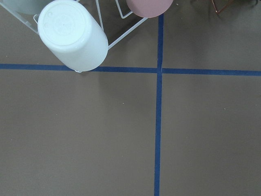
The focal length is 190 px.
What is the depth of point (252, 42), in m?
0.359
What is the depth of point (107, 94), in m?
0.356
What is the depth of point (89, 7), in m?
0.357
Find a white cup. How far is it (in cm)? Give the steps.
Location: (73, 35)
Edge pixels: (53, 53), (92, 17)
Size in the image = √((92 − 53)² + (53 − 17)²) = 53 px
True size ≈ 5.9 cm
Depth = focal length × true size ÷ size in the image = 190 × 5.9 ÷ 53 = 21.2 cm
